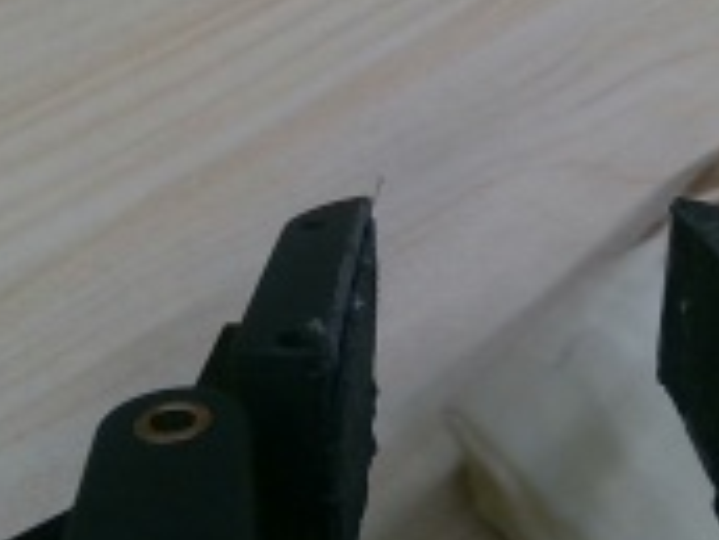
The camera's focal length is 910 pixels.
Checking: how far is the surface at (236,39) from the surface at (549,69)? 2.3 inches.
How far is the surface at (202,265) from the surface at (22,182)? 1.4 inches.
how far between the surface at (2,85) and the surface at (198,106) 1.4 inches.
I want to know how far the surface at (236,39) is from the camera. 6.6 inches.
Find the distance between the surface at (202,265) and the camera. 5.9 inches.
